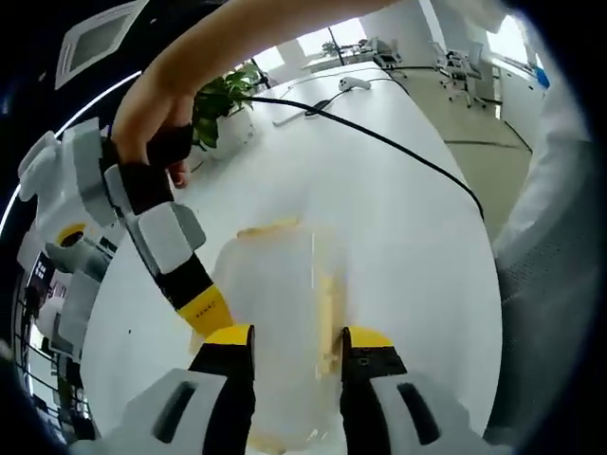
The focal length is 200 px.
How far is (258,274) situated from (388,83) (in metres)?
0.763

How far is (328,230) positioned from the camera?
24.3 cm

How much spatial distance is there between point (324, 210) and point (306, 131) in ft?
0.982

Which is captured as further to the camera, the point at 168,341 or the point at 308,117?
the point at 308,117

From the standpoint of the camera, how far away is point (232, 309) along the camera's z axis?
0.746ft

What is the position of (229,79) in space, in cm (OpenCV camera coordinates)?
(-20.5, -44.1, 41.7)

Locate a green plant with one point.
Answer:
(223, 100)

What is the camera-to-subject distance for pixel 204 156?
0.648m

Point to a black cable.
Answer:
(398, 147)

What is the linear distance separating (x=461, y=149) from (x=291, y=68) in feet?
11.331

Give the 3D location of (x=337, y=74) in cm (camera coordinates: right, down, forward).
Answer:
(21.9, -96.7, 91.5)

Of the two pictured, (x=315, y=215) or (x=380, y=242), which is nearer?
(x=380, y=242)

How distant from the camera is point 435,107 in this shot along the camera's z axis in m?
1.615

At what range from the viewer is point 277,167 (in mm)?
394

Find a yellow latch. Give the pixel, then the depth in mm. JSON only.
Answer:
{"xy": [327, 318], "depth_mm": 179}

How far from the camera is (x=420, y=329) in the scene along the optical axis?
5.37 inches

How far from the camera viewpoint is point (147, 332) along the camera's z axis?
0.867ft

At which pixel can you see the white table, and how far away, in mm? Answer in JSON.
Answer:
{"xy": [398, 218], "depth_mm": 211}

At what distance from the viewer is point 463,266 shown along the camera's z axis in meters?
0.146

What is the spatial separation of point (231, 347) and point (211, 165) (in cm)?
66.7

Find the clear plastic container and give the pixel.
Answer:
(280, 322)
